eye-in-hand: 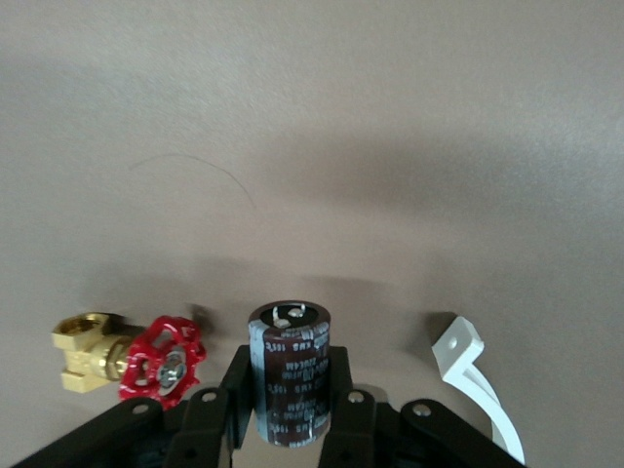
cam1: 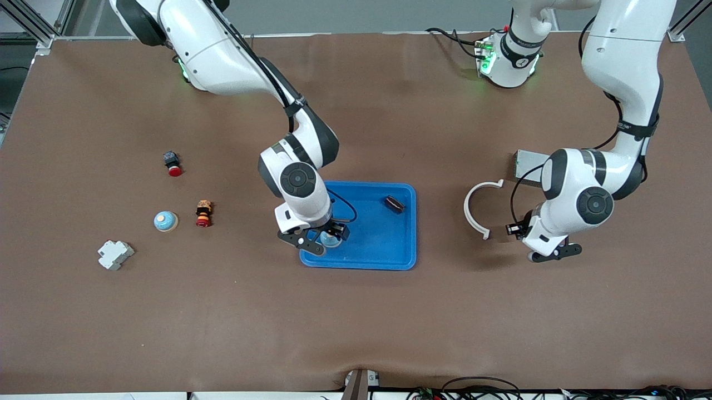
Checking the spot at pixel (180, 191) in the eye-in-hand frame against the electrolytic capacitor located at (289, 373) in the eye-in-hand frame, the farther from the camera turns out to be the spot at pixel (180, 191) in the eye-in-hand frame.
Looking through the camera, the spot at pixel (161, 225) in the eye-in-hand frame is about 0.19 metres away.
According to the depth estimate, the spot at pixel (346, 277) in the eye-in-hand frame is 0.19 metres from the camera.
